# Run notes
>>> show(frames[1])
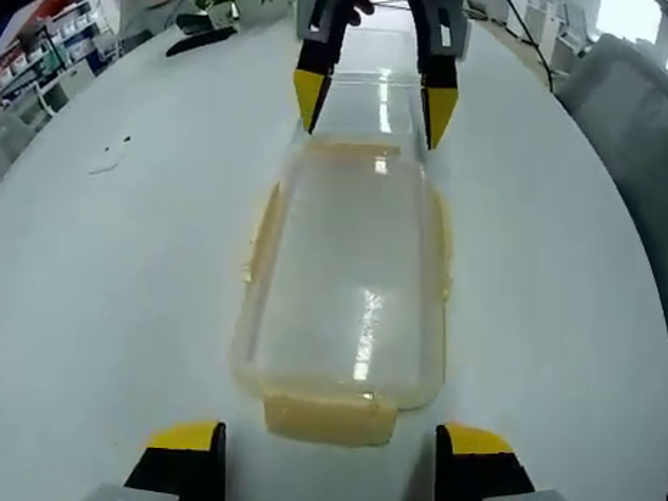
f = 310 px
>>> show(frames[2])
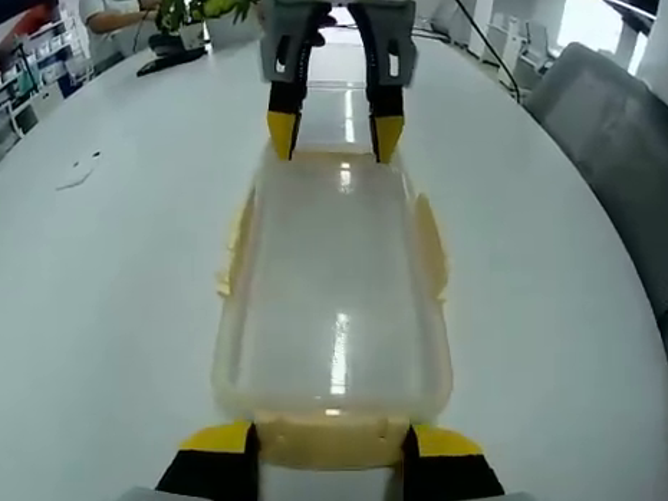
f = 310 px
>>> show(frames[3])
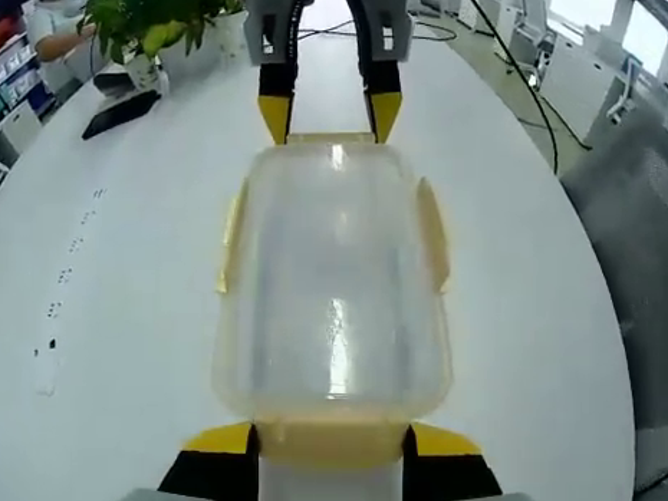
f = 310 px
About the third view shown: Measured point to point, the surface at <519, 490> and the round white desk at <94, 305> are 39.2 cm apart.
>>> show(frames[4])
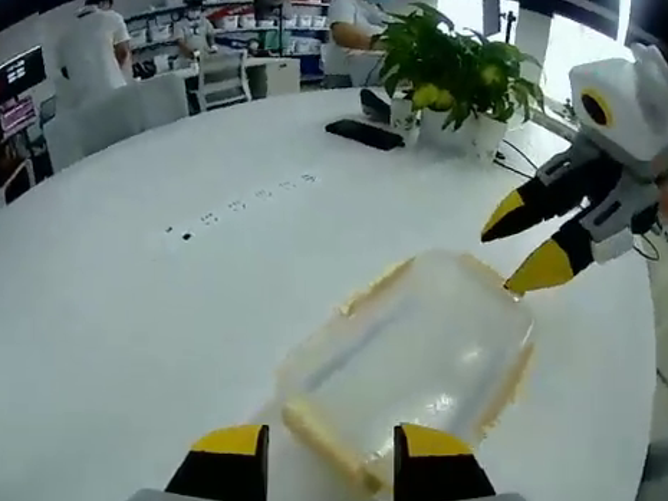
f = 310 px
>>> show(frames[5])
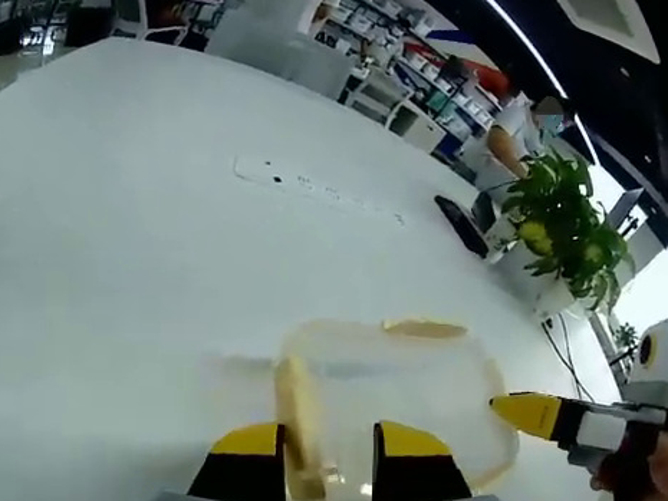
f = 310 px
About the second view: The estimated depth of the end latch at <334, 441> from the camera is 9.6 cm.
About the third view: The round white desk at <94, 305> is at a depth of 22.0 cm.
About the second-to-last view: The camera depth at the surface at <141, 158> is 53.3 cm.
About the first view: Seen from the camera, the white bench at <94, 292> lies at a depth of 18.0 cm.
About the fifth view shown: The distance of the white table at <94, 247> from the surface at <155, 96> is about 31.3 cm.
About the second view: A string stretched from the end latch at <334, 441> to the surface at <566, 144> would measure 47.4 cm.
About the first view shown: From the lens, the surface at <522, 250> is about 17.9 cm away.
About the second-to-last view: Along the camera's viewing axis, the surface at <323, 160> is 51.1 cm out.
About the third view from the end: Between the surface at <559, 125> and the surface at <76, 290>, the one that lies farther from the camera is the surface at <559, 125>.
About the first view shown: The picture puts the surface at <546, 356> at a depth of 13.8 cm.
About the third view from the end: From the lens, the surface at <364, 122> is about 35.0 cm away.
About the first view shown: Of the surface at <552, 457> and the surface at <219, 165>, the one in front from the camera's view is the surface at <552, 457>.
